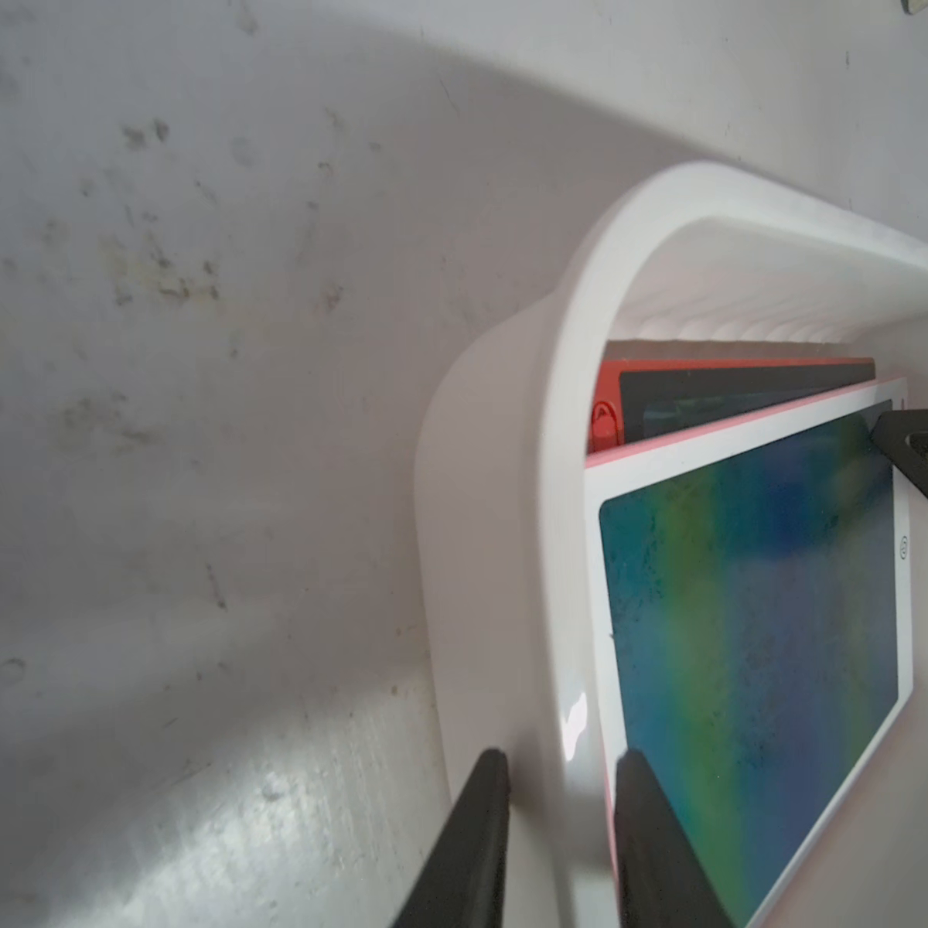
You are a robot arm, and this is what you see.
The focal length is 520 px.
Are my fingertips within 6 centimetres of the pink-framed writing tablet at <746, 610>? Write 1 for yes and 0 for no. 0
From the wrist camera's point of view, how high or low is the red-framed tablet at <738, 385> relative to the gripper's aim? Use a full sentence. In the end effector's frame, the red-framed tablet at <738, 385>'s up/down displacement from the approach line is 3.9 centimetres up.
Would the red-framed tablet at <738, 385> remain out ahead of the end effector after it moves 30 centimetres forward? Write 1 for yes and 0 for no. 0
left or right to line up w/ the red-framed tablet at <738, 385>? Use a full sentence. To bring the tool in line with the red-framed tablet at <738, 385>, nudge it right.
